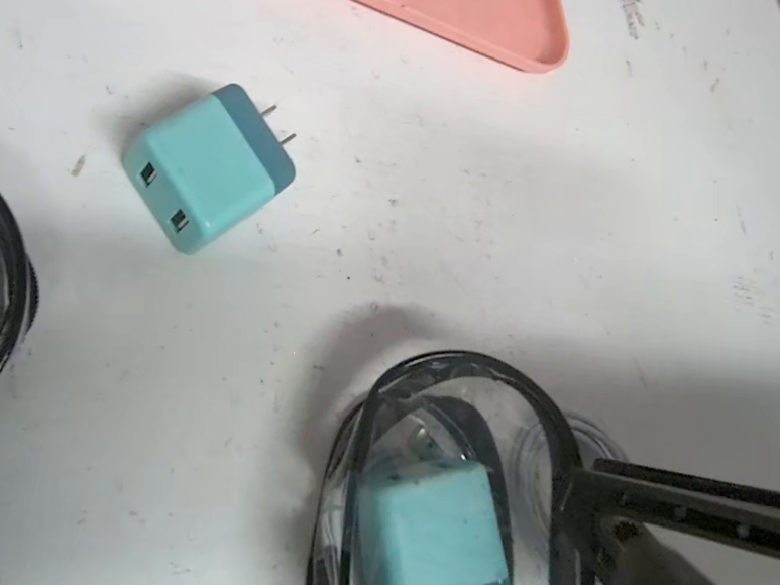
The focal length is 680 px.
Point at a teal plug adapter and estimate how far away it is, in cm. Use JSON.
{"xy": [208, 163], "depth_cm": 22.7}
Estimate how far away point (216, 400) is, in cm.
22.6
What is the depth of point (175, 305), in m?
0.23
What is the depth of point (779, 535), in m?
0.16
